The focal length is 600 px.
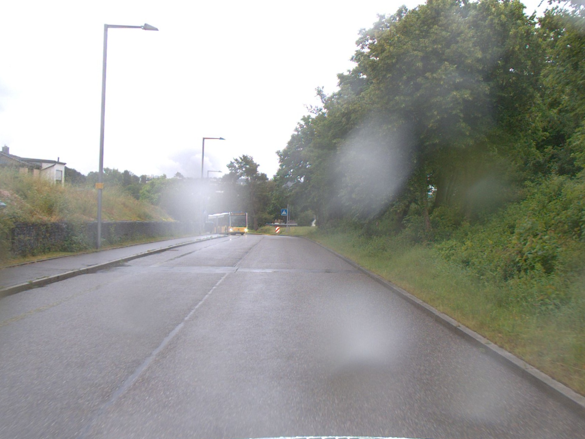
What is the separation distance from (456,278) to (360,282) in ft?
8.25

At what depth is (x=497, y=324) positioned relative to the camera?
748cm

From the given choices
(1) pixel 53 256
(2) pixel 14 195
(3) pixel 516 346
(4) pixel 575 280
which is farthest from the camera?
(2) pixel 14 195

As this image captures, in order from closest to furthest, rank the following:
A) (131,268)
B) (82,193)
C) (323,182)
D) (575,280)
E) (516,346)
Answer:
(516,346) → (575,280) → (131,268) → (82,193) → (323,182)

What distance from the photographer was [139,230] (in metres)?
31.4

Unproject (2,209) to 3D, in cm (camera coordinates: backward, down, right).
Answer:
(-1548, -25, -741)

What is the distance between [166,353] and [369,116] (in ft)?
48.8

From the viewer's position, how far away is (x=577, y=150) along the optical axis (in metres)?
38.3

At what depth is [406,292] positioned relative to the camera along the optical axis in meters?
11.4

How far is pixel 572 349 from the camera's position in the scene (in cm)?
591

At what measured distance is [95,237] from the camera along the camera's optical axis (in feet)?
76.7

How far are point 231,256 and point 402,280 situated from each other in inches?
394

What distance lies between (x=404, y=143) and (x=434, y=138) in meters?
1.69

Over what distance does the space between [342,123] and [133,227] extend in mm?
14510

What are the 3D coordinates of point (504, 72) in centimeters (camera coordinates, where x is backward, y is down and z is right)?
(-1928, -455, 691)

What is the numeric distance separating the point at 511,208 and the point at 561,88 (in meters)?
5.32

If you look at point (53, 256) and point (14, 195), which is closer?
point (53, 256)

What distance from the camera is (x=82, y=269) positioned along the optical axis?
15753mm

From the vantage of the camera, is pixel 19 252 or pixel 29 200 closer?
pixel 19 252

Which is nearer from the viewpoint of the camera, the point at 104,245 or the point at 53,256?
the point at 53,256

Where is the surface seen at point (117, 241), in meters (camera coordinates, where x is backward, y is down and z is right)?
(-25.86, 0.91, -7.51)

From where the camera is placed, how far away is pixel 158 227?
121 feet

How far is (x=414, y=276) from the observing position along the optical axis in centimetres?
1289
